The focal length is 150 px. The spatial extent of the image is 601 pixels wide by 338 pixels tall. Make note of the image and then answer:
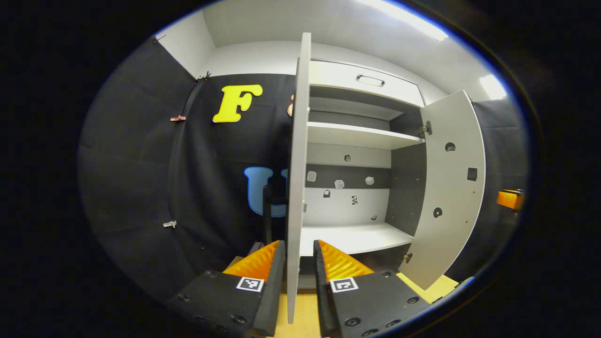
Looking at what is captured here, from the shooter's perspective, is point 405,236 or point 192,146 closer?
point 405,236

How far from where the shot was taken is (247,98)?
0.626 ft

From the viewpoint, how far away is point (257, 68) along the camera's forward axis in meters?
0.193

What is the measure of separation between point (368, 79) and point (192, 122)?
0.248m

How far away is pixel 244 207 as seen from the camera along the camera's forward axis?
19.1 cm

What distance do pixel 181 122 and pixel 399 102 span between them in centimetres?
30.0

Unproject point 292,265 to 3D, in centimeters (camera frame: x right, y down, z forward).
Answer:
(-0.5, 7.8, 8.9)

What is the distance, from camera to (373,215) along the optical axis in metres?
0.176

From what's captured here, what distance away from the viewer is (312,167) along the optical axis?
179 millimetres

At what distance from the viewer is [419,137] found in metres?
0.106

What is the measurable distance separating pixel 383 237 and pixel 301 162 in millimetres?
126

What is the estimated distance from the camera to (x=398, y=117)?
0.144 meters

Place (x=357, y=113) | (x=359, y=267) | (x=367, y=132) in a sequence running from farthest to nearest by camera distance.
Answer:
(x=357, y=113)
(x=367, y=132)
(x=359, y=267)

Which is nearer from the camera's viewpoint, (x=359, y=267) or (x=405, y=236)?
(x=359, y=267)

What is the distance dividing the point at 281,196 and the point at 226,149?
107 millimetres

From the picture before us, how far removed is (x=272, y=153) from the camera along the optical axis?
7.64 inches

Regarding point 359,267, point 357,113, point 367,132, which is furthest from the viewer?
point 357,113

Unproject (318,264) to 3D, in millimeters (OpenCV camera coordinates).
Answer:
(13, 75, 87)

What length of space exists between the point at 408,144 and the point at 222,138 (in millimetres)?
233

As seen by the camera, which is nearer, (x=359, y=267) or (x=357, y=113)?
(x=359, y=267)

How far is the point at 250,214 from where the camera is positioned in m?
0.192

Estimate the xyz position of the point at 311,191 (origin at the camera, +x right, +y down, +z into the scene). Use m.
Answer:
(0.014, 0.027, 0.179)

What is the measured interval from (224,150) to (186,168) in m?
0.074
